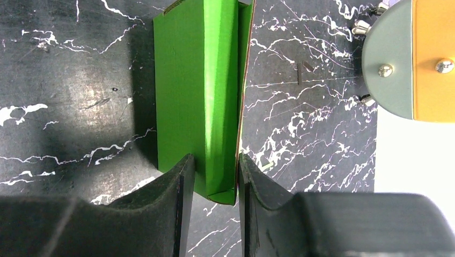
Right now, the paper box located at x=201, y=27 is 8cm from the gripper tips.
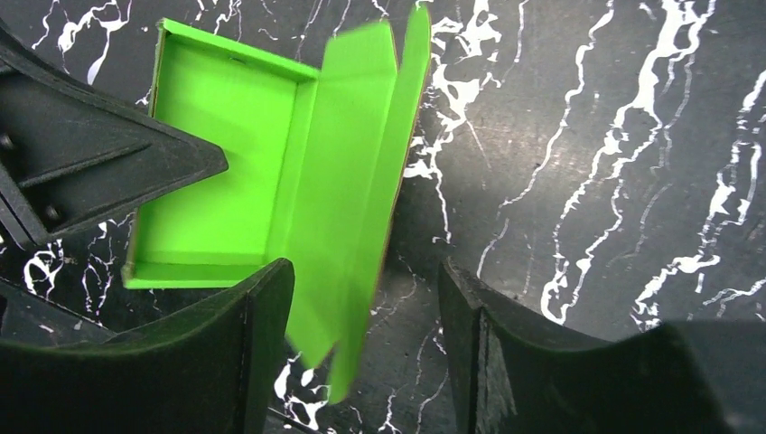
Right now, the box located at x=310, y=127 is 9cm from the gripper tips.
